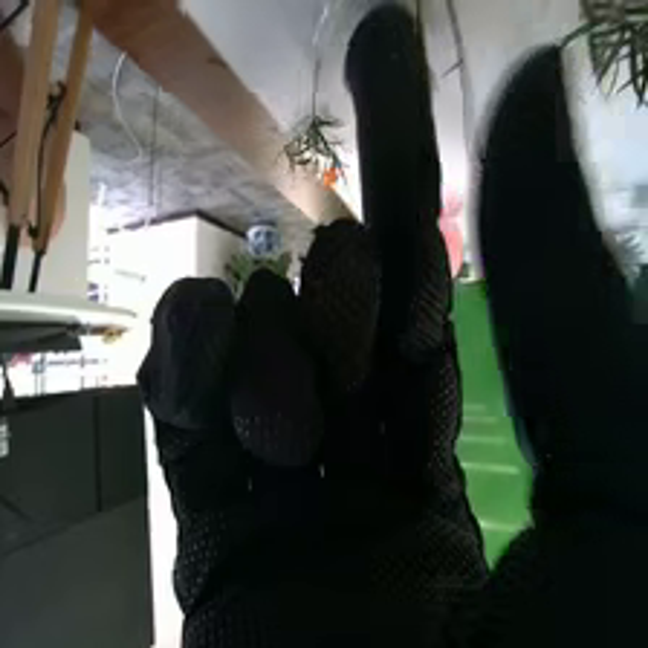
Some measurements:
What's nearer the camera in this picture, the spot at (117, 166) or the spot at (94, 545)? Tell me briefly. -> I'd say the spot at (94, 545).
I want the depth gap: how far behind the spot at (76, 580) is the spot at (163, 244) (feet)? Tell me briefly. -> About 8.0 feet.
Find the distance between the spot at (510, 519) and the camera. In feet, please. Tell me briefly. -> Depth: 4.1 feet.
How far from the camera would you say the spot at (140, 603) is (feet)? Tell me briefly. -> Roughly 2.3 feet.
